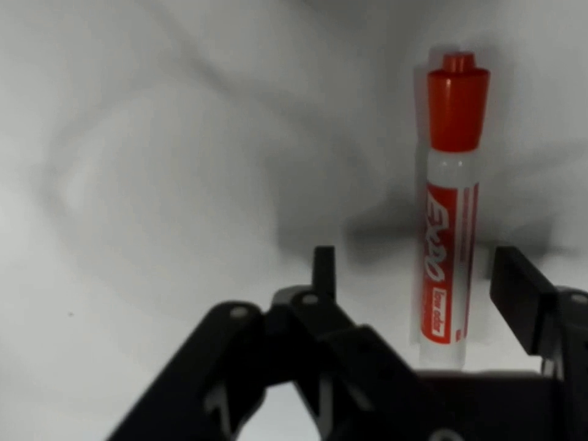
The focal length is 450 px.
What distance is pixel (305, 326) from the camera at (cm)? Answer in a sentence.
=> It's roughly 11.0cm from the lens.
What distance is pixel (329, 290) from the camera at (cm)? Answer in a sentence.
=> It's roughly 13.1cm from the lens.
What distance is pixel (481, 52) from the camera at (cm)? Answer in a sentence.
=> It's roughly 13.1cm from the lens.
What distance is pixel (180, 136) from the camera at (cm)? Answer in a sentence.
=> It's roughly 15.8cm from the lens.
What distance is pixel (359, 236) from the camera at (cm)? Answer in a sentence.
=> It's roughly 16.6cm from the lens.
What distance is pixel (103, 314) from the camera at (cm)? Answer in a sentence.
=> It's roughly 20.1cm from the lens.
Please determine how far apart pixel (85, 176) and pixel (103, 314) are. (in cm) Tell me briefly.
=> Somewhere around 6.5cm.
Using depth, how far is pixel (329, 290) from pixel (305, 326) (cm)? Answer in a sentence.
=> That's roughly 2.2cm.
